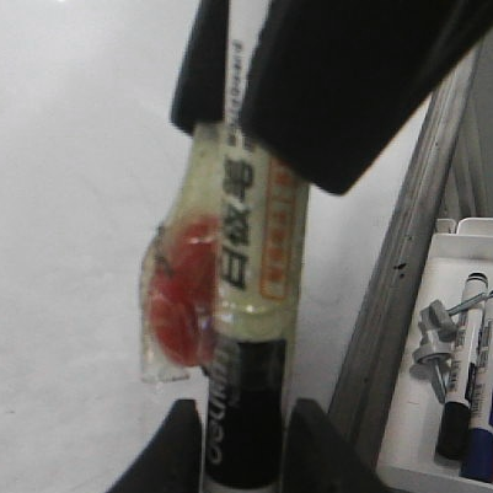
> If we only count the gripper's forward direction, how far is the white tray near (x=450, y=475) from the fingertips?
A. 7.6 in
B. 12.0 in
A. 7.6 in
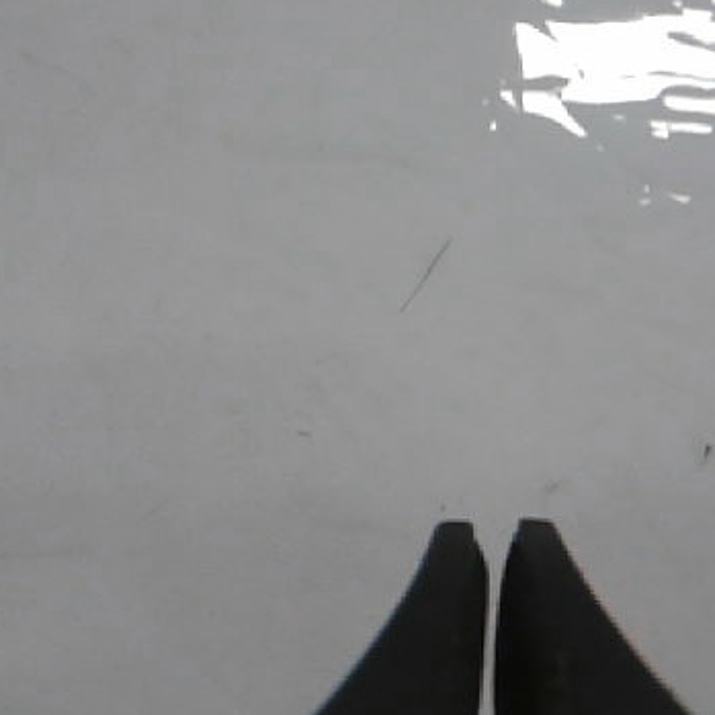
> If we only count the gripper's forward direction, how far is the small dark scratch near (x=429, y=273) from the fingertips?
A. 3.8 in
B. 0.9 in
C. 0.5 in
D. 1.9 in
A. 3.8 in
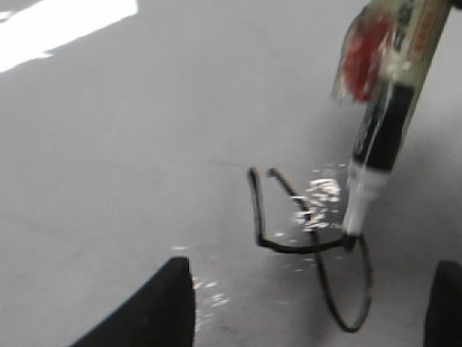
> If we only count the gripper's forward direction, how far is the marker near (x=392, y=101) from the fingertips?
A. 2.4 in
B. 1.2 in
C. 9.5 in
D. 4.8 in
A. 2.4 in
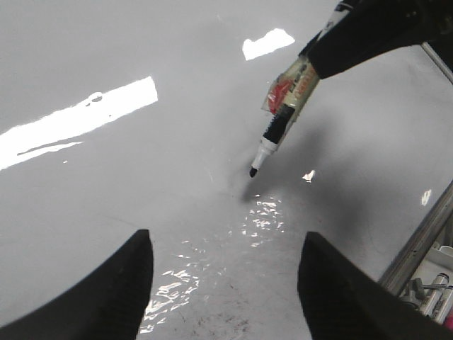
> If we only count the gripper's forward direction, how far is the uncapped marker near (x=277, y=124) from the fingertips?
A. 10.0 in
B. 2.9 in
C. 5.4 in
C. 5.4 in
